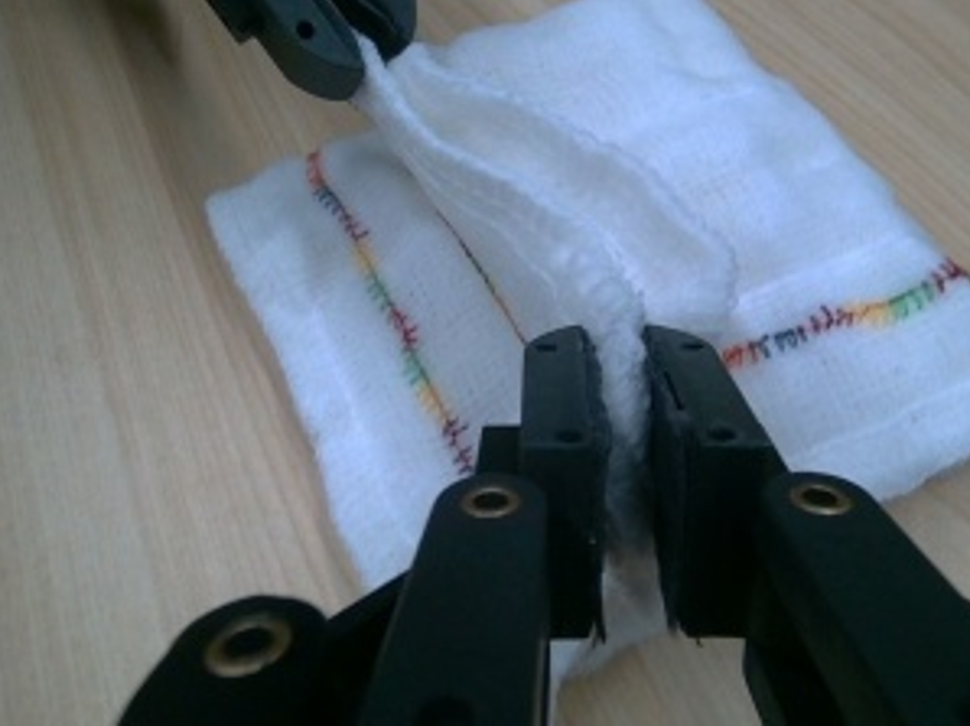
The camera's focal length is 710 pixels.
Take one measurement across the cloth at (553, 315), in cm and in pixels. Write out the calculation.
Real size: about 12.9 cm
Edge pixels: (313, 441), (858, 156)
Size in pixels = sqrt((858 - 313)^2 + (441 - 156)^2) = 615 px
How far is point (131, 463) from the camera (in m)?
0.148
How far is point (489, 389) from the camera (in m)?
0.117
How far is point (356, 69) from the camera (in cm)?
12.7
